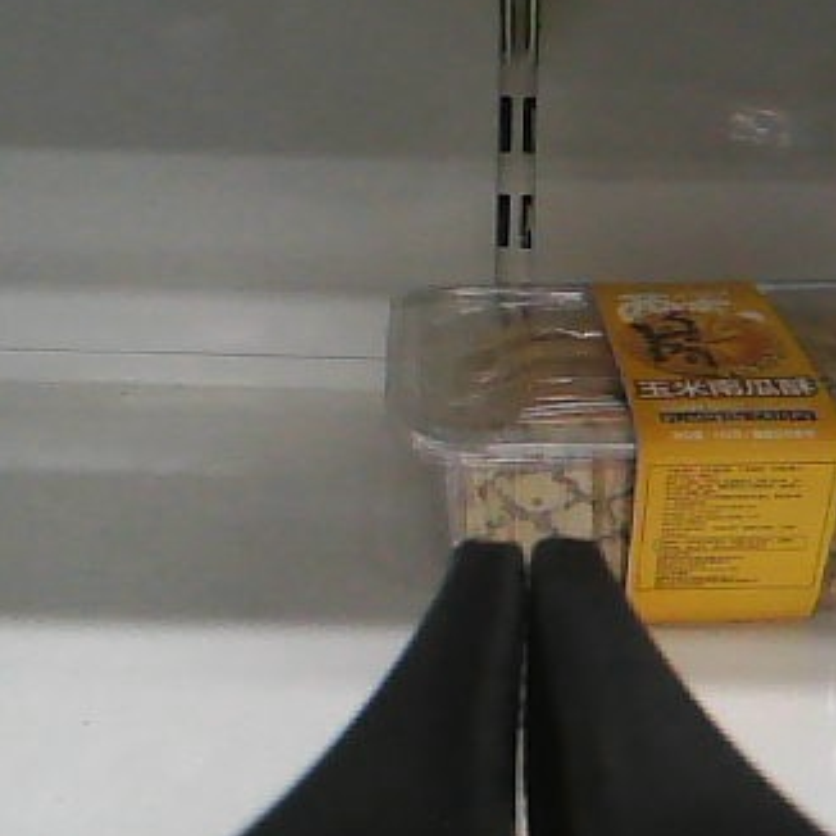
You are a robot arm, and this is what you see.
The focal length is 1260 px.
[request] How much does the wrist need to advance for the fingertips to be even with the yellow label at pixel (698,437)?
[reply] 29 centimetres
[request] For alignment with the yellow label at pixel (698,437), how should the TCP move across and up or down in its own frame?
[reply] 6 centimetres right and 12 centimetres down
